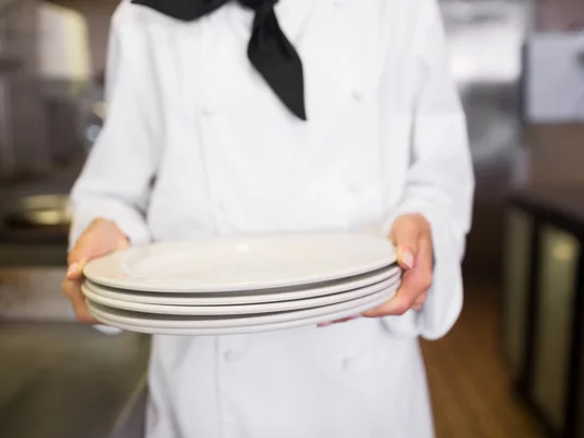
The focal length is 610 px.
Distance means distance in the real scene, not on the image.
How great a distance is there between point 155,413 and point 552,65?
229 centimetres

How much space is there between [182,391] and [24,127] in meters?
1.80

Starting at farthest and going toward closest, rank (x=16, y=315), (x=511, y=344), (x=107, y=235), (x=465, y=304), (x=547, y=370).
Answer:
1. (x=465, y=304)
2. (x=511, y=344)
3. (x=547, y=370)
4. (x=16, y=315)
5. (x=107, y=235)

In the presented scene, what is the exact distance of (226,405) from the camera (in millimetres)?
729

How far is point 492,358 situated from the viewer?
109 inches

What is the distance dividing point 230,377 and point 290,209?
21 cm

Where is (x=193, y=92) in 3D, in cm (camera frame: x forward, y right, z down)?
(71, -12, -15)

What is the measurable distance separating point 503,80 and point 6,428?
3.82 m

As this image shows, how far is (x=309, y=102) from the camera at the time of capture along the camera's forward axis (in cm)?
71

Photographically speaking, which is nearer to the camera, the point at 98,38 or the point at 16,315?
the point at 16,315

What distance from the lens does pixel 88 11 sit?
247 centimetres

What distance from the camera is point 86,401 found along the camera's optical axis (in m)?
0.86

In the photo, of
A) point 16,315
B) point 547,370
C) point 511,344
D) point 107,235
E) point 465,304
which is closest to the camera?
point 107,235

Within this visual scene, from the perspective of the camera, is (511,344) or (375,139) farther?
(511,344)

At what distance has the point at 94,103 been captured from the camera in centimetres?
267

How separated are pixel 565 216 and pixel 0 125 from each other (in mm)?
1884

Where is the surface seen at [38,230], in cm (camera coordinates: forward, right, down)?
(146, -61, 3)

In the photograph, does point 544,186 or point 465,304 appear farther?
point 465,304

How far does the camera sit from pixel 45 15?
234cm

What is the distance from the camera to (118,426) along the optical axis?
819 millimetres

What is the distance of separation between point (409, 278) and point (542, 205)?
164 centimetres

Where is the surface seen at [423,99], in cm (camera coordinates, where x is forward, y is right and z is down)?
(73, 16, -14)

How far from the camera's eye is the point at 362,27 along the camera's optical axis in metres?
0.71
